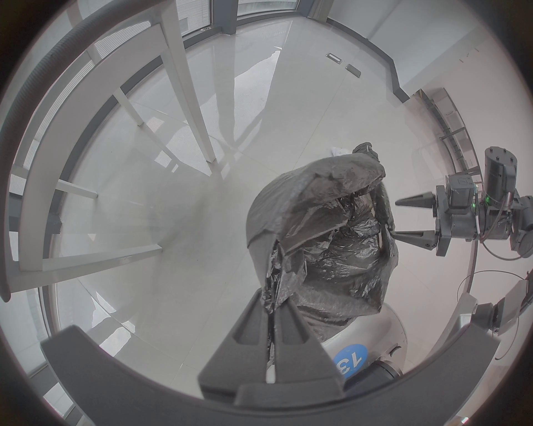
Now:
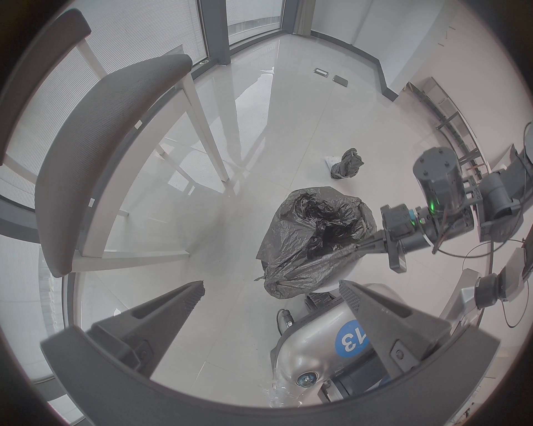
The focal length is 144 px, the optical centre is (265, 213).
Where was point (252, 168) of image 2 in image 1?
[245, 149]
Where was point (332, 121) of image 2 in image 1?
[342, 109]
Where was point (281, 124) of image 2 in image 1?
[285, 103]
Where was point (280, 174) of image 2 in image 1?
[278, 160]
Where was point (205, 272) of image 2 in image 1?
[180, 270]
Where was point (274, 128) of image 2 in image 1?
[276, 106]
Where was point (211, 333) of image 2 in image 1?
[187, 337]
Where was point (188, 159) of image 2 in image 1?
[170, 133]
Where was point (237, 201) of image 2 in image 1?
[223, 188]
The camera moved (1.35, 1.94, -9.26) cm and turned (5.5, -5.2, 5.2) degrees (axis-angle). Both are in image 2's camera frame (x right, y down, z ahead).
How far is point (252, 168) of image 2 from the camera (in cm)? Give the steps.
In image 1: (245, 149)
Lens distortion: small
With the camera's turn undone = (245, 149) rotated by (-5.5, 5.2, -5.2) degrees = (254, 167)
Shift in x = 254 - 252 = 2 px, too small to triangulate
Estimated depth ~ 57.2 cm
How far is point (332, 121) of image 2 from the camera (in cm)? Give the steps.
In image 1: (342, 109)
Lens distortion: too large to triangulate
Estimated depth ~ 67.0 cm
